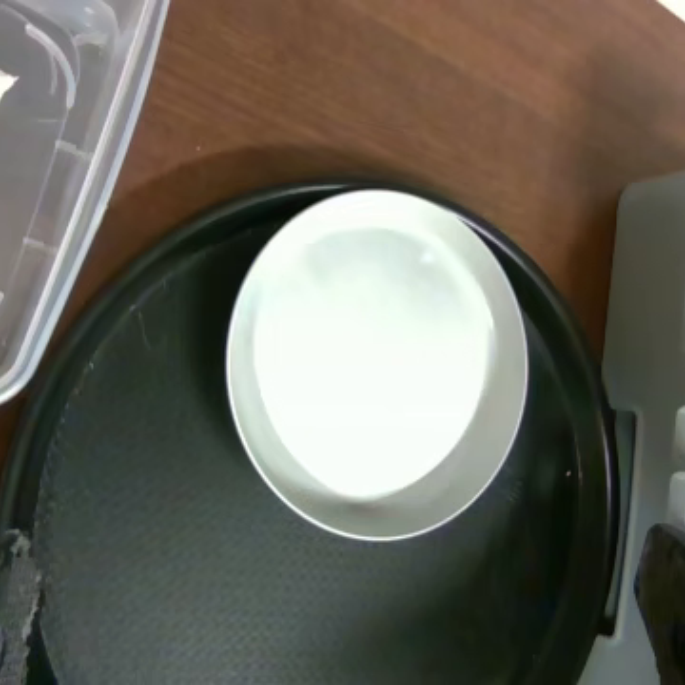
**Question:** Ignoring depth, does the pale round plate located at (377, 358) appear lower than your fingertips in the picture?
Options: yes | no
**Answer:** no

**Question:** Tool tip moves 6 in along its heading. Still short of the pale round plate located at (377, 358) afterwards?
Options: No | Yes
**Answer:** Yes

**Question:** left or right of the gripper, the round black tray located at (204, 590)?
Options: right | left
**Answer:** left

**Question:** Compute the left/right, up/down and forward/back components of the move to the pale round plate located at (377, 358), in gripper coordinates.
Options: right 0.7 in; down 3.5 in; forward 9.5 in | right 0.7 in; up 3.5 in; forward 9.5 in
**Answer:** right 0.7 in; down 3.5 in; forward 9.5 in

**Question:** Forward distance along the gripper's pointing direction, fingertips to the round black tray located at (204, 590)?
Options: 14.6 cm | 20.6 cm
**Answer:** 14.6 cm

